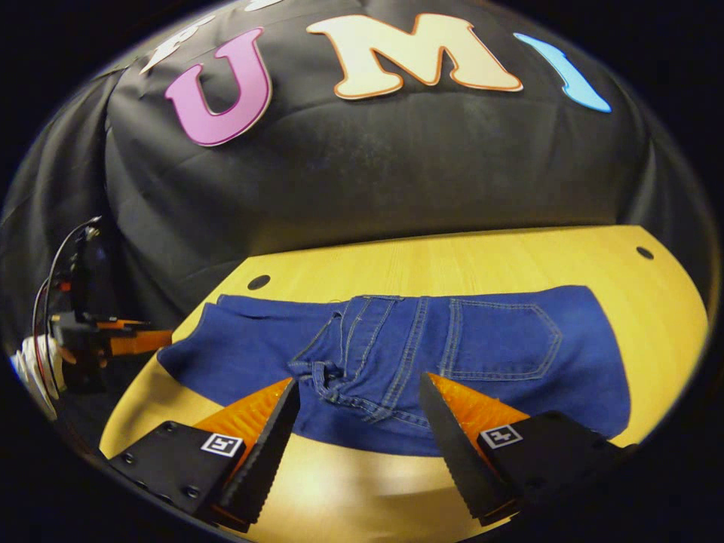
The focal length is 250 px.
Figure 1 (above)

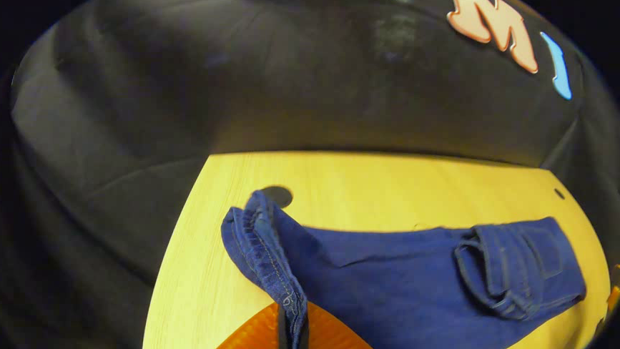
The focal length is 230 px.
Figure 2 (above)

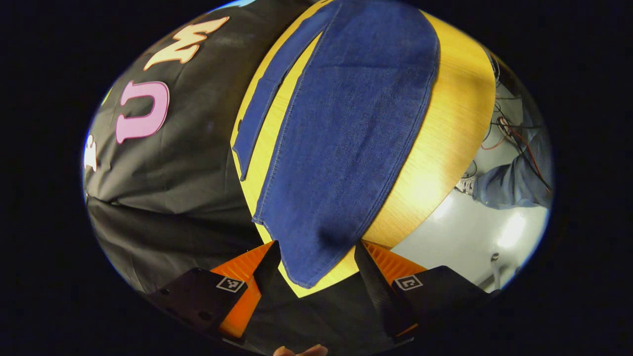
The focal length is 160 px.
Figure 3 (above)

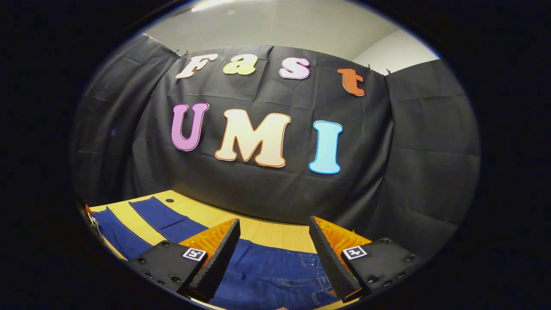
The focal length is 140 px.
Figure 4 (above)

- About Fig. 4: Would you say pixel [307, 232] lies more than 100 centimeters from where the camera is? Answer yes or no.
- No
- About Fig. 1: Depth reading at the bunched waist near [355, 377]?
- 20.8 centimeters
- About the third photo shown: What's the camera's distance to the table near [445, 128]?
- 8.0 centimeters
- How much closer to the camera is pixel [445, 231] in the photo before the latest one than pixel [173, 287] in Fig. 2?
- 11.4 centimeters
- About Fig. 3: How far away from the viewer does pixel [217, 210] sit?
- 68.9 centimeters
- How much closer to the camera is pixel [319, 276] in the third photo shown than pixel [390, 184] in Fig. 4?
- 47.4 centimeters
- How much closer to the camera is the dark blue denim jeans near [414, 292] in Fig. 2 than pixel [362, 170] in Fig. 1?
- 21.6 centimeters
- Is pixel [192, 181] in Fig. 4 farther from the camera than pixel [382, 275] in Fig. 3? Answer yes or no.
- Yes
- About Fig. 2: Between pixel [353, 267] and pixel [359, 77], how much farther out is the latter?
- 10.1 centimeters
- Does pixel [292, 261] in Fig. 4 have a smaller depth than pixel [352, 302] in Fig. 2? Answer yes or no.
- No
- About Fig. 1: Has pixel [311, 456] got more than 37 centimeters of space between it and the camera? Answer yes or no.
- No
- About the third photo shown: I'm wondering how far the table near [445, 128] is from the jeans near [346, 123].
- 9.4 centimeters
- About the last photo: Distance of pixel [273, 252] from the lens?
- 39.3 centimeters
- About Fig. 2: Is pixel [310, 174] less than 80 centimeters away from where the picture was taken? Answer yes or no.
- Yes
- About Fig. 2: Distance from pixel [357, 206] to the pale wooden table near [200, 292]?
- 24.4 centimeters
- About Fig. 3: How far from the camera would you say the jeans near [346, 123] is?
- 14.7 centimeters
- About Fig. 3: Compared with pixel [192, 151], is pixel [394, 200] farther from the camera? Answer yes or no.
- No
